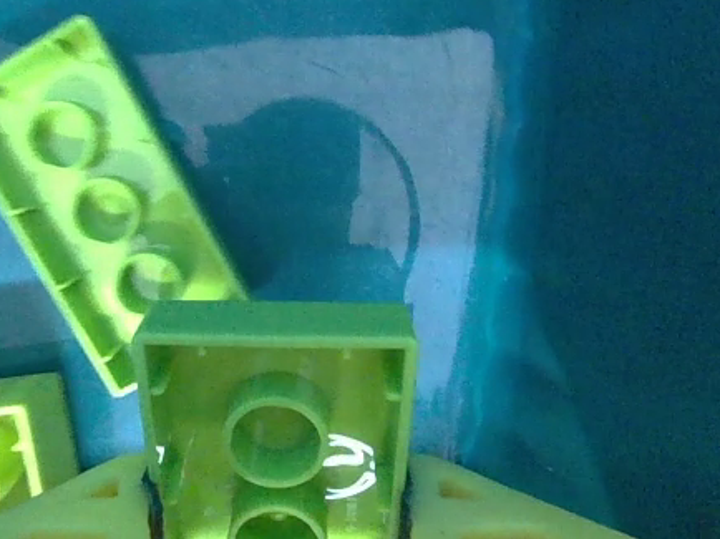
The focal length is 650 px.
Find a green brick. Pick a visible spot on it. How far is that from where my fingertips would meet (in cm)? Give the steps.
Where the fingertips would meet: pixel (282, 494), depth ~ 9.3 cm
Green brick: pixel (276, 403), depth ~ 7.6 cm
Forward = object depth - fingertip depth = 7.6 - 9.3 = -1.7 cm
Right of the fingertips ~ -0.1 cm
Down from the fingertips ~ -1.7 cm
Total distance = sqrt(forward**2 + right**2 + down**2) = sqrt((-1.7)**2 + (-0.1)**2 + (-1.7)**2) = 2.4 cm
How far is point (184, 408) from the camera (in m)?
0.081
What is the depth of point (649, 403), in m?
0.090
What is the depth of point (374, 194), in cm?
13.1
